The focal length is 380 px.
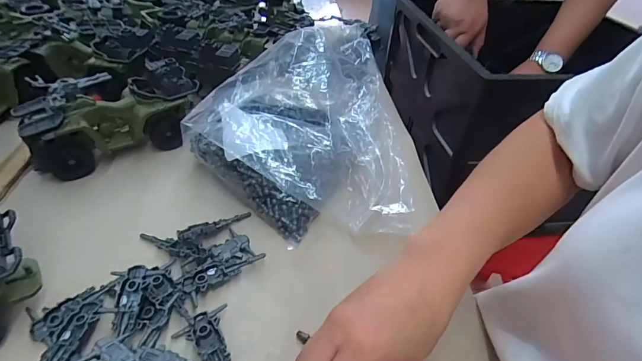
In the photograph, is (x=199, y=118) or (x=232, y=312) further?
(x=199, y=118)

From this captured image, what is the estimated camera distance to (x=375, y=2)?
1122mm

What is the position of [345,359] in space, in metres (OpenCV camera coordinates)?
(0.015, 0.107, 0.225)

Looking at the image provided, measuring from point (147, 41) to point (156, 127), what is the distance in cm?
15.6

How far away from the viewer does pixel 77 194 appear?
47.4 centimetres

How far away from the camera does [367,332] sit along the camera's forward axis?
23.2cm

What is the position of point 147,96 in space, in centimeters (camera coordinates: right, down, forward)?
(-21.2, -10.2, 46.5)

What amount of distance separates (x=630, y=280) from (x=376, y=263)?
0.211 metres

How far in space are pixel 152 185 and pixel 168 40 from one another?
23.4 centimetres

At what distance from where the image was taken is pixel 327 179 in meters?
0.426

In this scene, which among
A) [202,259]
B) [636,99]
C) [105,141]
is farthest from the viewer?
[105,141]

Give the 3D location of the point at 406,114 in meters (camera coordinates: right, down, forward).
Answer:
(0.178, -0.138, 0.792)

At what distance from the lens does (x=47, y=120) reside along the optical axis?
0.421 meters

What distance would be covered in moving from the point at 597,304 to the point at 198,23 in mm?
684

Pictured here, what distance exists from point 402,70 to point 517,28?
330 millimetres

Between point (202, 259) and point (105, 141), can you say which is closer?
point (202, 259)

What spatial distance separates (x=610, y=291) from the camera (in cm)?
19.5

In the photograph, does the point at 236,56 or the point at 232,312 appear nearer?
the point at 232,312

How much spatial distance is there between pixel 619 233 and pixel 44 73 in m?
0.692

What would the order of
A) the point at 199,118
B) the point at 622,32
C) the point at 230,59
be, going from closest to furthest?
1. the point at 199,118
2. the point at 230,59
3. the point at 622,32

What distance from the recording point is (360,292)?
0.268 m

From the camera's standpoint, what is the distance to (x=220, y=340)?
0.301 meters

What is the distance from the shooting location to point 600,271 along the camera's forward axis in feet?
0.664
